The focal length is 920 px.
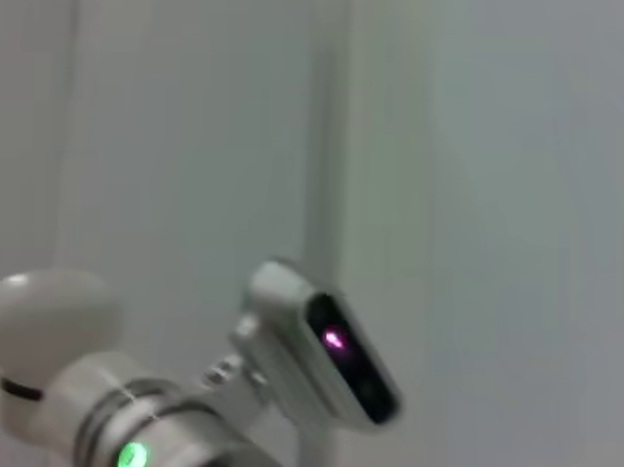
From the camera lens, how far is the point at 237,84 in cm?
149.0

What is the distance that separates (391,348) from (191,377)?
1.388ft

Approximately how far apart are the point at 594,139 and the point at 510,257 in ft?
0.55

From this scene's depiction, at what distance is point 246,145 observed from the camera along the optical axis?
1482 mm

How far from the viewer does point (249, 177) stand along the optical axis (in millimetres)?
1478

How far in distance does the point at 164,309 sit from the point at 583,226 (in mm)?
859

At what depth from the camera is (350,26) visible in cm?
137.3

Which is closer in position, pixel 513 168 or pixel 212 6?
pixel 513 168

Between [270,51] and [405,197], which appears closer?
[405,197]

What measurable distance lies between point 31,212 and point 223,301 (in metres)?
0.32

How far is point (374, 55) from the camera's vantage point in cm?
125.7

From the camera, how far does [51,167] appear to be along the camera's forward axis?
58.12 inches

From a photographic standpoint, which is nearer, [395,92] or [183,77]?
[395,92]

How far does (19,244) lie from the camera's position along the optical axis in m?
1.46

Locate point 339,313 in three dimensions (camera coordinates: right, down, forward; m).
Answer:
(0.012, 0.034, 0.392)

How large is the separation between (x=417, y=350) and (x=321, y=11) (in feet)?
2.26

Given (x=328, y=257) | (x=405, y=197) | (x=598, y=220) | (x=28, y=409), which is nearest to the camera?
(x=28, y=409)

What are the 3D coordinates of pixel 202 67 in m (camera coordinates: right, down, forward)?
(-0.174, -0.264, 1.493)

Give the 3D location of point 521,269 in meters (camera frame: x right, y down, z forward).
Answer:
(0.190, 0.033, 0.829)

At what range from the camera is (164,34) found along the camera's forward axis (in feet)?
4.91

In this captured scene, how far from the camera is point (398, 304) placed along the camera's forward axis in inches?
44.23

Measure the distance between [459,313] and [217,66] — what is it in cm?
71.5

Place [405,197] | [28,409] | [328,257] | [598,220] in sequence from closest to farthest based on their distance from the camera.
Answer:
[28,409] → [598,220] → [405,197] → [328,257]
